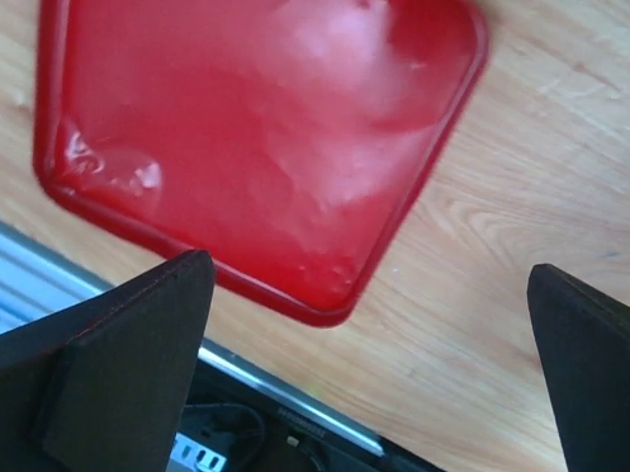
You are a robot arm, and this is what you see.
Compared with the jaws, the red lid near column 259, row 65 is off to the left.
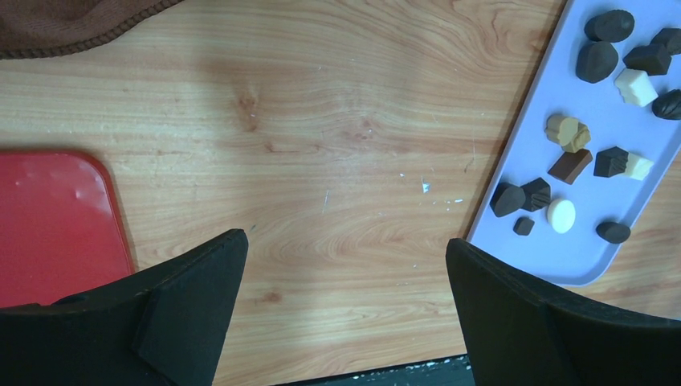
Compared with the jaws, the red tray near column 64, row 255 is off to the left.
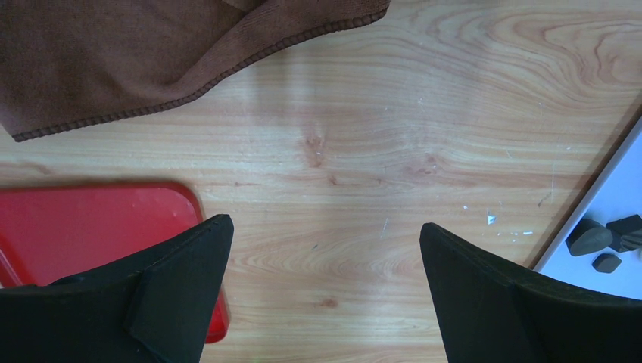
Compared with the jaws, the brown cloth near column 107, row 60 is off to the left.
